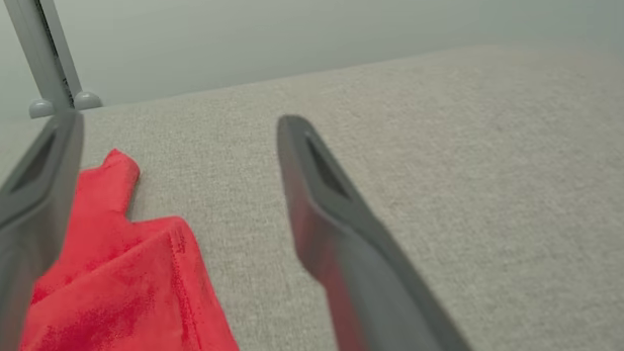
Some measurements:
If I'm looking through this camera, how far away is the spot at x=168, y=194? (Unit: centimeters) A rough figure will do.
~30 centimeters

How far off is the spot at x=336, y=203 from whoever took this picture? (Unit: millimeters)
~88 millimeters

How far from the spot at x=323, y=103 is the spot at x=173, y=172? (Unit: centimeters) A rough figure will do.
~13 centimeters

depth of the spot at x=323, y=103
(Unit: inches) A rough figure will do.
~15 inches

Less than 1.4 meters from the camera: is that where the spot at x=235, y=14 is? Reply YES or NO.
YES

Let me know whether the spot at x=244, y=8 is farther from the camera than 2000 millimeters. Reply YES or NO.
NO

